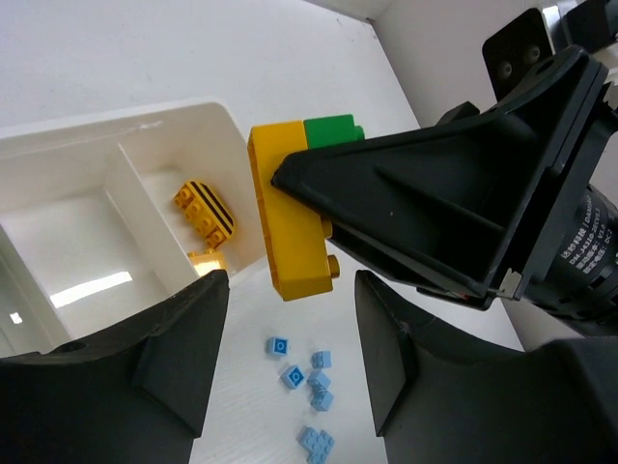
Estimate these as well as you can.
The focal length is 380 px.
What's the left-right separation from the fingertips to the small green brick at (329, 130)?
right by 1.3 centimetres
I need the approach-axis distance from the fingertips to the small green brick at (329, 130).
approximately 3.3 centimetres
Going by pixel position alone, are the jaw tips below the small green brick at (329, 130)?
yes
